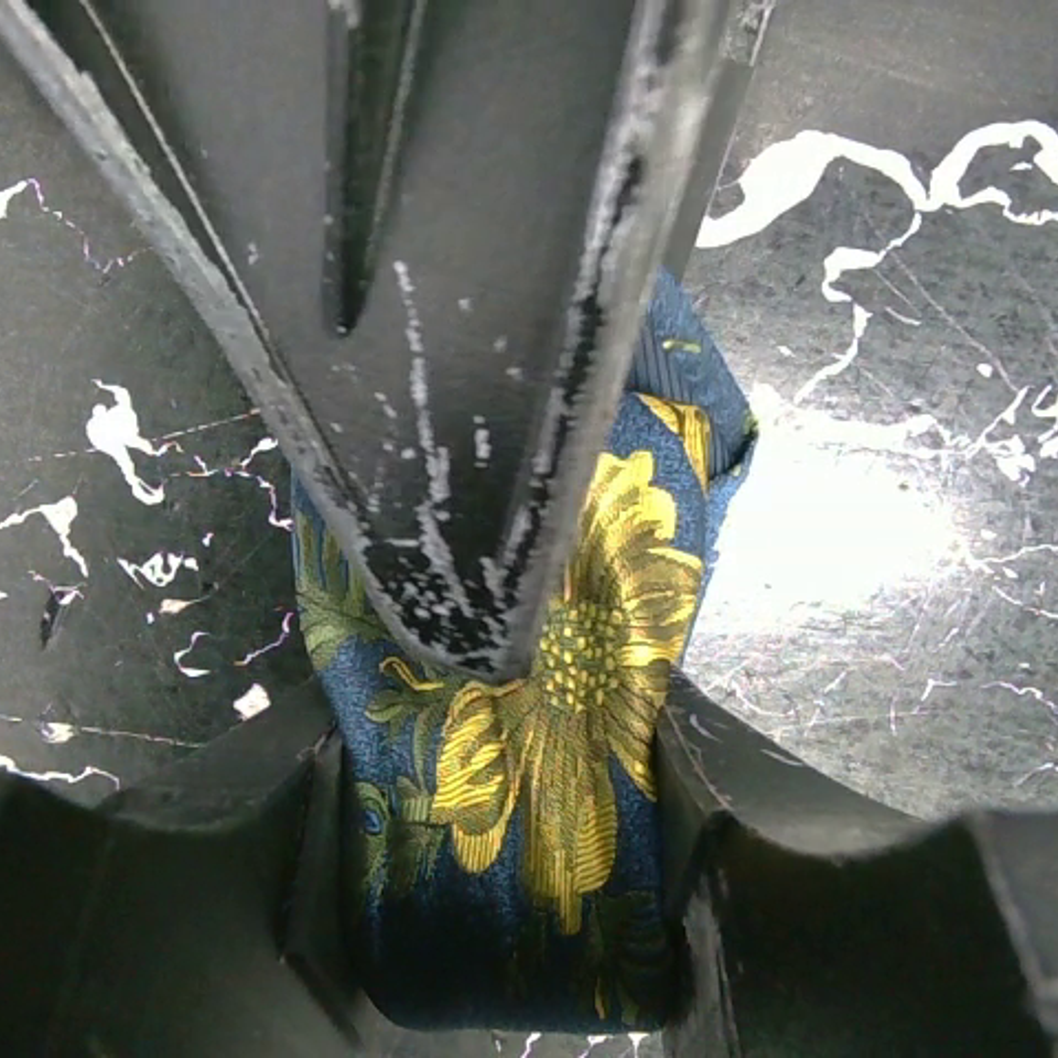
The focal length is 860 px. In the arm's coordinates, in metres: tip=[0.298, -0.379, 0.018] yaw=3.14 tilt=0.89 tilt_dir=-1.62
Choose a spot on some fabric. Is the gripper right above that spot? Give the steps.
Fabric: at (503, 805)
Spot straight below the gripper: (516, 648)
Offset right in the image ≈ -0.003 m
Offset up in the image ≈ -0.013 m
Image right, in the arm's axes = (cos(yaw), sin(yaw)) = (cos(3.14), sin(3.14)) = (-1.000, 0.002)
Image up, in the arm's axes = (-sin(yaw), cos(yaw)) = (-0.002, -1.000)
Move = offset right * image right + offset up * image up = -0.003 * (-1.000, 0.002) + (-0.013) * (-0.002, -1.000) = (0.003, 0.013) m
New position = tip + move = (0.298, -0.379) + (0.003, 0.013) = (0.301, -0.366) m
Length of the move = sqrt(0.003^2 + 0.013^2) = 0.013 m
Lined up (within 0.02 m)? 0.013 < 0.02, so yes
